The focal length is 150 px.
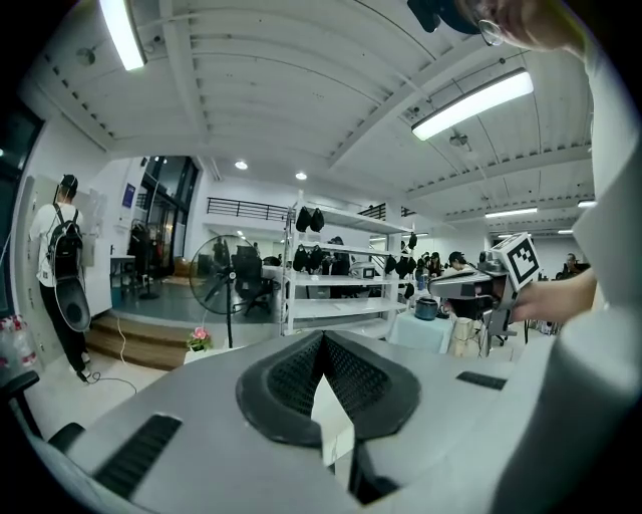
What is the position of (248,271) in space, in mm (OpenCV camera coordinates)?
(-1050, 221, 2045)

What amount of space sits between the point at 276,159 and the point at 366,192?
1811mm

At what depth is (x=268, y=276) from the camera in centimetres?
267.5

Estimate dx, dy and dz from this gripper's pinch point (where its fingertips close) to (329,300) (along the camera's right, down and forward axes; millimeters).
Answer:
(116, 635, 2174)

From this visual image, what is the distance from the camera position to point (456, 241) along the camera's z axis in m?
4.267

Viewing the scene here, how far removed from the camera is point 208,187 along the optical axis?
501.0cm

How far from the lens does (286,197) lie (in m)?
5.948

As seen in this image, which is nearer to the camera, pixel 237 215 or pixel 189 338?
pixel 189 338

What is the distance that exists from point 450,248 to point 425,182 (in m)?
3.462

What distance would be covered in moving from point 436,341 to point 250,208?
6739mm

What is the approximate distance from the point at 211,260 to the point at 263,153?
66.65 inches

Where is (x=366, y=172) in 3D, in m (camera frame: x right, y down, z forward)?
(0.829, -1.547, 2.518)

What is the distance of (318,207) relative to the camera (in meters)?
1.627

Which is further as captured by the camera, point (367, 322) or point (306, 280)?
point (367, 322)

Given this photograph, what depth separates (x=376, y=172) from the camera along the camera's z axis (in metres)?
2.473

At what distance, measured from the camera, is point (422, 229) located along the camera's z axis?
5.368 m

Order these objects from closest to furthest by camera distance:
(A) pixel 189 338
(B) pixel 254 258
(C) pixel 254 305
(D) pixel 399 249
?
(A) pixel 189 338
(B) pixel 254 258
(C) pixel 254 305
(D) pixel 399 249

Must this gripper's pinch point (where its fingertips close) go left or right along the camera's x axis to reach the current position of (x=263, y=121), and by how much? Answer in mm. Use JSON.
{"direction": "left", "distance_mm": 730}

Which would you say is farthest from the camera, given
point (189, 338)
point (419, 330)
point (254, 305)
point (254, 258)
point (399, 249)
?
point (399, 249)

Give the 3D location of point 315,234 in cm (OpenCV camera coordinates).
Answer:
(-7.4, -26.9, 185.3)

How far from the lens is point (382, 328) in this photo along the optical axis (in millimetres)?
2341

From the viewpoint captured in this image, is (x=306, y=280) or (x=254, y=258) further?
(x=254, y=258)

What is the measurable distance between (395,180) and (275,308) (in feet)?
11.055

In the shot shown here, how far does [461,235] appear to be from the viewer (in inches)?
161.55

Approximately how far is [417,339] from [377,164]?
2618 millimetres

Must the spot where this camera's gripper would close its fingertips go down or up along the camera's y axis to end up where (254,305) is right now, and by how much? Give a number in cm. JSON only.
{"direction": "down", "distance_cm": 78.5}

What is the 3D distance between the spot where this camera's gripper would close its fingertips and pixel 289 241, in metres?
1.810
